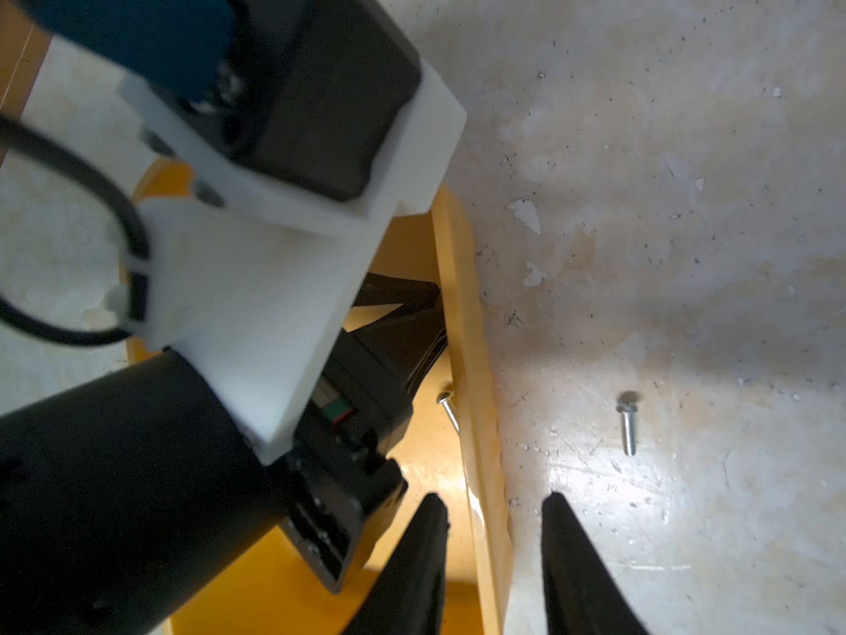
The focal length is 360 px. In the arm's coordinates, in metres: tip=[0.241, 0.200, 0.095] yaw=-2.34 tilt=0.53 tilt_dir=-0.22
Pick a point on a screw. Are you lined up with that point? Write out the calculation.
Screw: pixel (624, 406)
Where the gripper would land: (525, 418)
Gap right in the picture ≈ 0.045 m
Gap up in the picture ≈ 0.011 m
Picture right, in the arm's axes = (cos(yaw), sin(yaw)) = (cos(-2.34), sin(-2.34)) = (-0.696, -0.718)
Picture up, in the arm's axes = (-sin(yaw), cos(yaw)) = (0.718, -0.696)
Move = gap right × picture right + gap up × picture up = 0.045 × (-0.696, -0.718) + 0.011 × (0.718, -0.696) = (-0.023, -0.040) m
Target = tip + move = (0.241, 0.200) + (-0.023, -0.040) = (0.218, 0.160) m
Distance to move = √((-0.023)² + (-0.040)²) = 0.046 m
Lined up (within 0.02 m)? 0.046 ≥ 0.02, so no
